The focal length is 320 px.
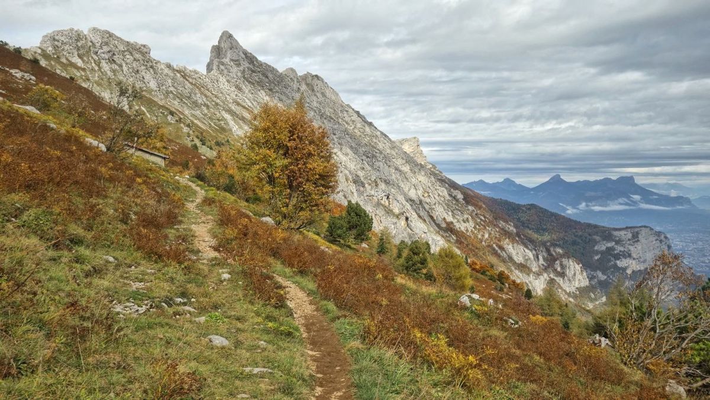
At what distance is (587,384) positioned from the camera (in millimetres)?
11211

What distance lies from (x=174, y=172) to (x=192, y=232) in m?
24.5

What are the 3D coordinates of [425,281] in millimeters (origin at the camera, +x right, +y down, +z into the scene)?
(5041, 5892, 23344)

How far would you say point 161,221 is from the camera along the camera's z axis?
1411cm

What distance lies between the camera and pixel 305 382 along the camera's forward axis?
6.62 metres

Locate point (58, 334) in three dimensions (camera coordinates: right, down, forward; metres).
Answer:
(-4.83, 2.19, 5.29)

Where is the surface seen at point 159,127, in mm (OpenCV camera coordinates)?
(-17026, -6311, 28266)

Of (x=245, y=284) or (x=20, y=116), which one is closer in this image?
(x=245, y=284)

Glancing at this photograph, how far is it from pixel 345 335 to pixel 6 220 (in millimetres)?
9614

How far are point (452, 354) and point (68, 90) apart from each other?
7603cm

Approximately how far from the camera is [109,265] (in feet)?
29.2

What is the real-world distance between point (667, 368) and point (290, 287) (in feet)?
58.3

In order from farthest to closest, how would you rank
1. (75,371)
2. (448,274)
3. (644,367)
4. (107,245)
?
(448,274), (644,367), (107,245), (75,371)

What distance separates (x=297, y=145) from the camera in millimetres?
23844

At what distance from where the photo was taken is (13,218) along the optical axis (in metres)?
8.84

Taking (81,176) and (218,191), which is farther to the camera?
(218,191)

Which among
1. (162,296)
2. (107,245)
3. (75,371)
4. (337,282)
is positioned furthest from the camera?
(337,282)

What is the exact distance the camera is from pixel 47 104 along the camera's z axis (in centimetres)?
3244

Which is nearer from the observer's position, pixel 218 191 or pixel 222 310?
pixel 222 310

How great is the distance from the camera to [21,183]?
34.3ft

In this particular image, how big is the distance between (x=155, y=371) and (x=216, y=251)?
9.01 metres

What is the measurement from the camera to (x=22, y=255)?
687 cm

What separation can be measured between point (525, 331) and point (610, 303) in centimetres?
3751
